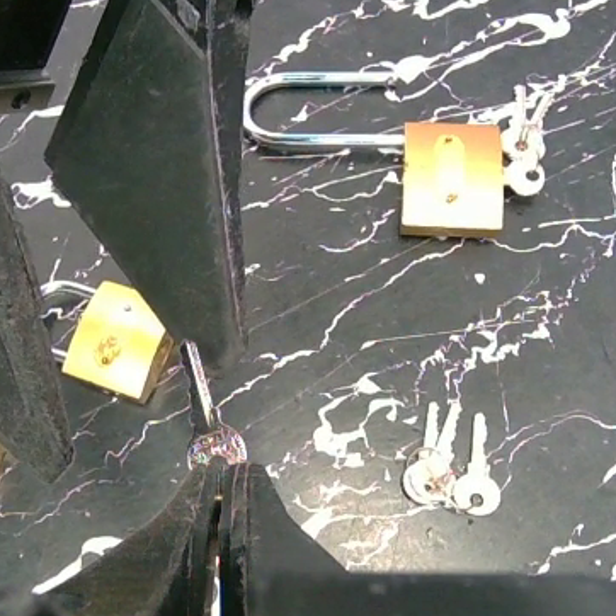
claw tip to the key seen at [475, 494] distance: 16.5 centimeters
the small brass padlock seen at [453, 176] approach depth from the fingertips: 18.9 centimeters
